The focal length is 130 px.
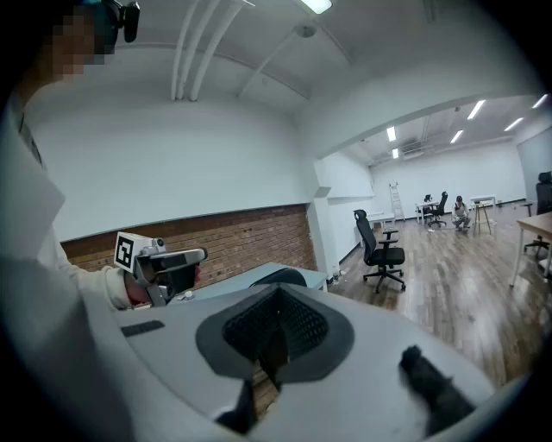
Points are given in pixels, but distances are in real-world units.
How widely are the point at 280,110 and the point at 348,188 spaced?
2.737 m

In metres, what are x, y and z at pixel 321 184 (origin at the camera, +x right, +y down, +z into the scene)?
(0.703, -0.586, 2.027)

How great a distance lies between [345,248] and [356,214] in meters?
1.524

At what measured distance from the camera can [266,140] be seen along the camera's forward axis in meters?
1.729

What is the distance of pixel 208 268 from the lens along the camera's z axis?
1.178 m

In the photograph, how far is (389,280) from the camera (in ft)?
5.342

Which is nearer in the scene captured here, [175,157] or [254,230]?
[175,157]

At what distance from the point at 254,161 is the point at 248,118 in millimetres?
732

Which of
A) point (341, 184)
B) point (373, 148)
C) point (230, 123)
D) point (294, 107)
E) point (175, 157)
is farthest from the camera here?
point (373, 148)

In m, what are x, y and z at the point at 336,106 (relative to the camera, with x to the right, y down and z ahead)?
(0.918, -1.780, 1.554)

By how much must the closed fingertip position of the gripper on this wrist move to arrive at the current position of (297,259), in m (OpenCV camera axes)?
(0.304, 0.562, 1.877)

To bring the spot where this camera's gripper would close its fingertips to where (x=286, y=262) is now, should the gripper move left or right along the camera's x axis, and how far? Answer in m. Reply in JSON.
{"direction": "right", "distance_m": 0.133}

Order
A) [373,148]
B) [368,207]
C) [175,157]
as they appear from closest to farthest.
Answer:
1. [175,157]
2. [373,148]
3. [368,207]

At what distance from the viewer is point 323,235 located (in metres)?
2.151

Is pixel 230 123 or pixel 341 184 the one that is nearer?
pixel 230 123

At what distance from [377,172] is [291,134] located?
6.253 meters

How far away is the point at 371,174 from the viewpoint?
598.5cm

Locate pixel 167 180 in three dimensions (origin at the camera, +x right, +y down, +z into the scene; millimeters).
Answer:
(-994, -355, 941)

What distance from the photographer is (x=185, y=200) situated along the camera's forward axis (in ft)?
3.373

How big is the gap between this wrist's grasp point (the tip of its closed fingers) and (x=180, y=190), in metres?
1.304

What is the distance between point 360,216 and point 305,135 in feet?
5.639

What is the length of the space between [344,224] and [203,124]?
3.532 metres

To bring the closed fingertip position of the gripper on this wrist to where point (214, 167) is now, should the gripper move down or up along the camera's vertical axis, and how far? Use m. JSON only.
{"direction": "up", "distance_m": 0.611}

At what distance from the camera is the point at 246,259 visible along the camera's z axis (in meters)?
1.456

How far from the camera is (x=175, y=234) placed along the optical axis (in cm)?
103.8

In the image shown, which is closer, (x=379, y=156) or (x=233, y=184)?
(x=233, y=184)

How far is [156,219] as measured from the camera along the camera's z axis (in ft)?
2.819
